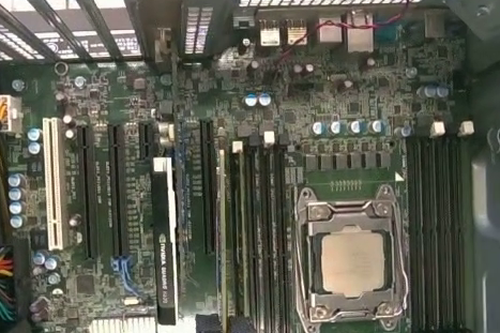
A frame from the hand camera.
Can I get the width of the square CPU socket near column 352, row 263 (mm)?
45
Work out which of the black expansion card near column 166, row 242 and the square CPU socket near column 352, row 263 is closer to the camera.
black expansion card
